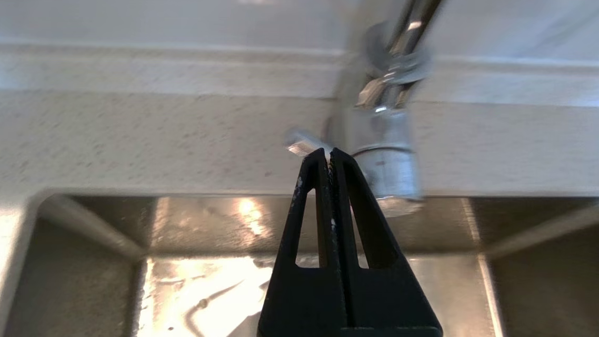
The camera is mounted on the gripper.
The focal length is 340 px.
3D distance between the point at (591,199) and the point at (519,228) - 8.5 centimetres
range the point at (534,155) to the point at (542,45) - 9.1 centimetres
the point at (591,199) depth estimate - 29.3 centimetres
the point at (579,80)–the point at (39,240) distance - 46.9 centimetres
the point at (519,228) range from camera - 36.8 centimetres
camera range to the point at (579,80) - 29.7 centimetres
